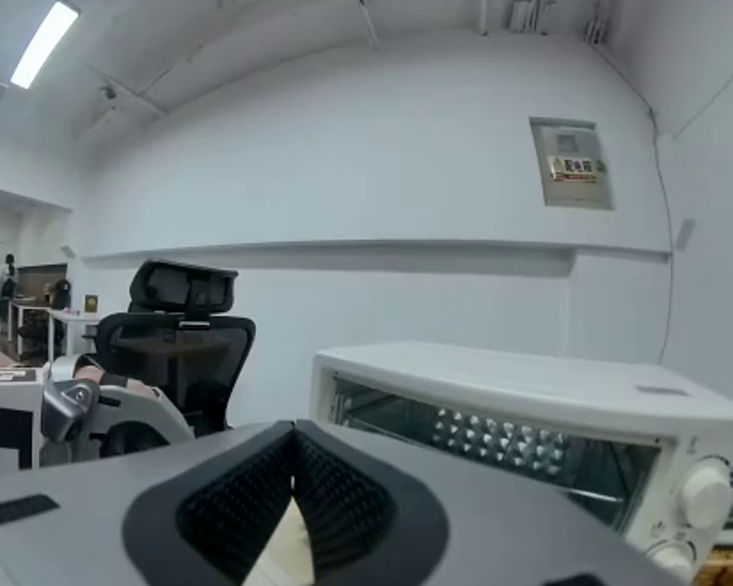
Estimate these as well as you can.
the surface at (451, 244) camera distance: 1.51m
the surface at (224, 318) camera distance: 0.77m
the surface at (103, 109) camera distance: 1.73m
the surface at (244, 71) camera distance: 1.76m
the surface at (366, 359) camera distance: 0.30m
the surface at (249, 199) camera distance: 1.70m
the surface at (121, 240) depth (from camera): 1.99m
